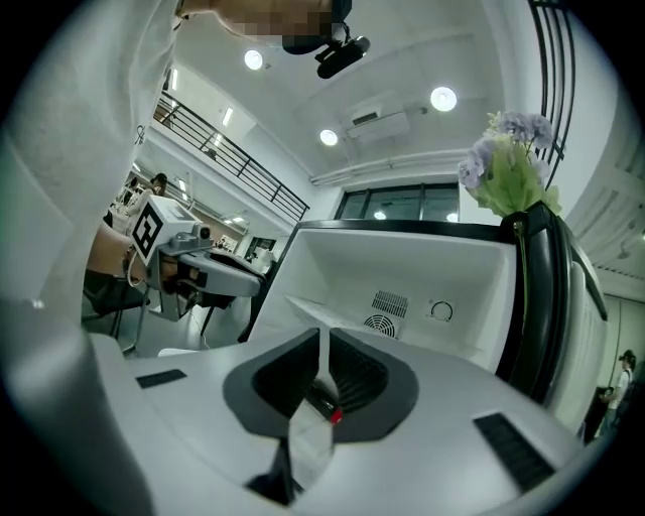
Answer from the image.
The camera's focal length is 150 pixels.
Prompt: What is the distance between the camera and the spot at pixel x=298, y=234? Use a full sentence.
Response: The distance from the camera to the spot at pixel x=298, y=234 is 35.8 centimeters.

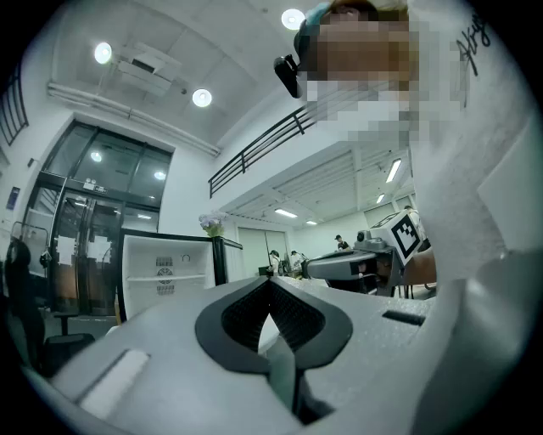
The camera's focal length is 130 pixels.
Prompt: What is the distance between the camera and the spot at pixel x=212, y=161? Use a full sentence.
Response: The distance from the camera to the spot at pixel x=212, y=161 is 452.3 centimeters.

